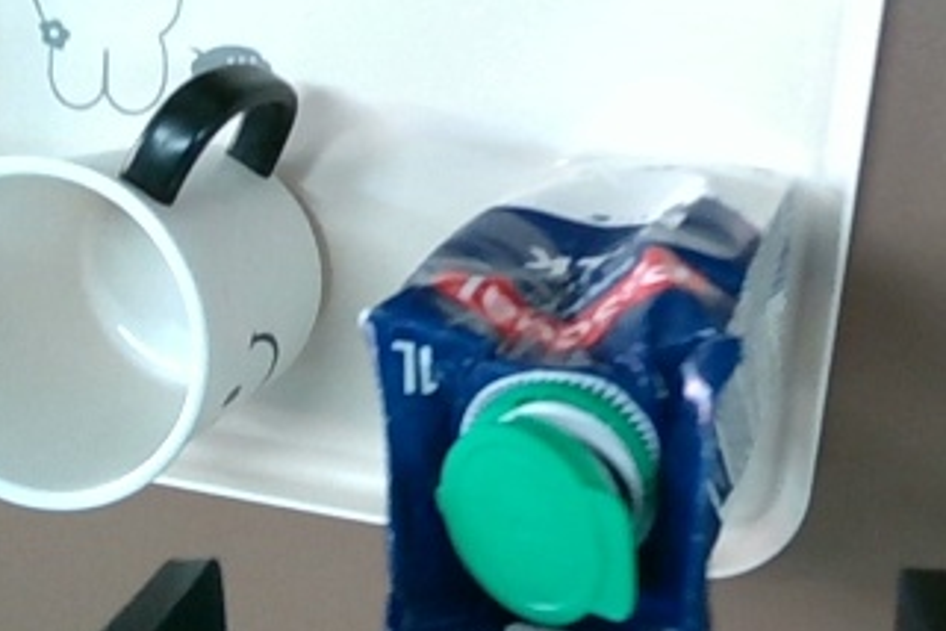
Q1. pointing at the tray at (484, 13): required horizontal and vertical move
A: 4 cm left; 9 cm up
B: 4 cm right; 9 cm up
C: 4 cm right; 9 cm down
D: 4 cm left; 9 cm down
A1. A

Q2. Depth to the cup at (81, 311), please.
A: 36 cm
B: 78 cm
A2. A

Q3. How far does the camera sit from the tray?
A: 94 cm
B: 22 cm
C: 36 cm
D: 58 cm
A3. C

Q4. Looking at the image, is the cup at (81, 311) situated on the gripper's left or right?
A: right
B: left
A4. B

